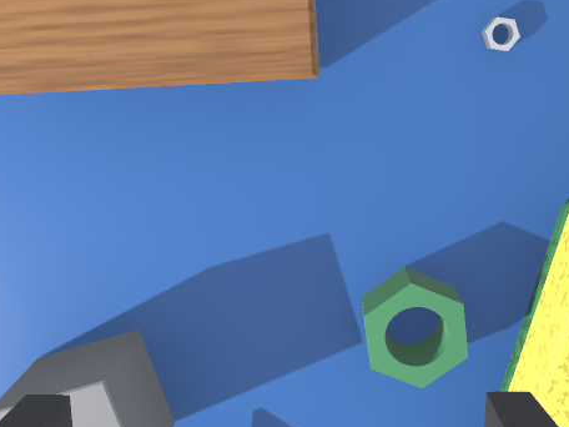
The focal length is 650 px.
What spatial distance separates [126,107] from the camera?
0.704 feet

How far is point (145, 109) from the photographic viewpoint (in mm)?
214

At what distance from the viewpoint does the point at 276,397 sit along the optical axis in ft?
0.776

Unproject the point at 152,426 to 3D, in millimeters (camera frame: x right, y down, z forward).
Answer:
(-43, 70, 221)

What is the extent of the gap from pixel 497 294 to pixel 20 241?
165 mm

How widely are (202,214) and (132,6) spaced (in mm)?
84

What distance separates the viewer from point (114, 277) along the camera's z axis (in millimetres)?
229

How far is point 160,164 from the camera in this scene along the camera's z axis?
21.8cm

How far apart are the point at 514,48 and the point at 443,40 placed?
0.91 inches

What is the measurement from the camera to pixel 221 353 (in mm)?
234

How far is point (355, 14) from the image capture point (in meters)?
0.203

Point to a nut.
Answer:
(427, 351)

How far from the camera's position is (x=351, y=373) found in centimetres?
23.3

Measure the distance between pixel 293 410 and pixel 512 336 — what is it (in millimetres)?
82

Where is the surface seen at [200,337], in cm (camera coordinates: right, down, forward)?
(-2.9, 4.4, 23.3)
